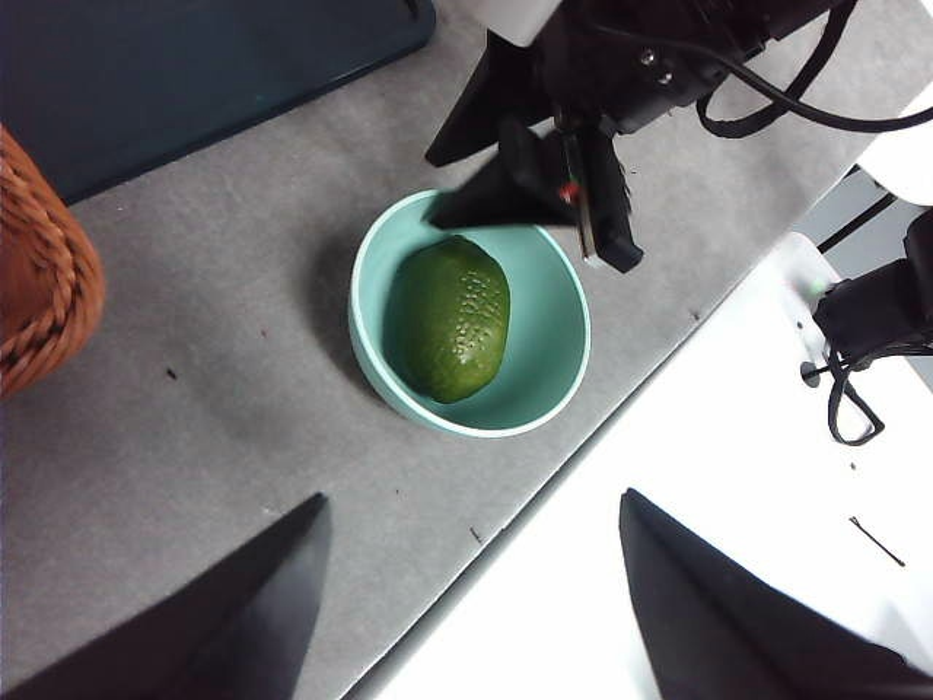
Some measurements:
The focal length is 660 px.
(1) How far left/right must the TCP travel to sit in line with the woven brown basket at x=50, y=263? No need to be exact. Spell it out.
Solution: Fourteen centimetres to the left
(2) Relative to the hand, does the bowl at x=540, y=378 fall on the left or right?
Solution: Right
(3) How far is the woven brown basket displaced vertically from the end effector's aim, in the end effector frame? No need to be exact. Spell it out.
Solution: Two centimetres up
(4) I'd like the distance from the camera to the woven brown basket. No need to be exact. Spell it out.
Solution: Twenty-two centimetres
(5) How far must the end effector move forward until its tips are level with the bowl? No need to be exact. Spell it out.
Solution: Twenty centimetres
